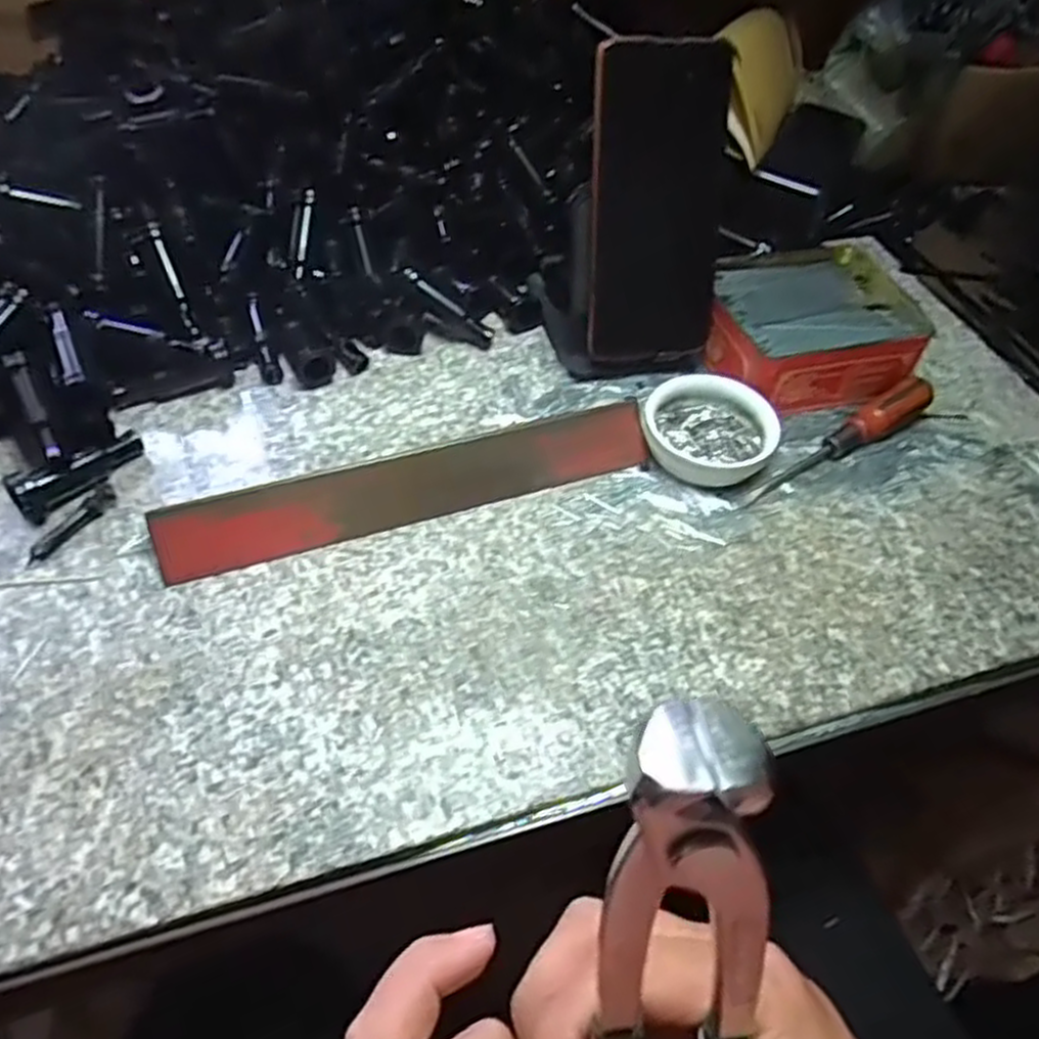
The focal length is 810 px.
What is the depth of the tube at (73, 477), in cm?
41.2
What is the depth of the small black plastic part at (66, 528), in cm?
39.2
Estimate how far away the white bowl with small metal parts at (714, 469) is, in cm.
45.6
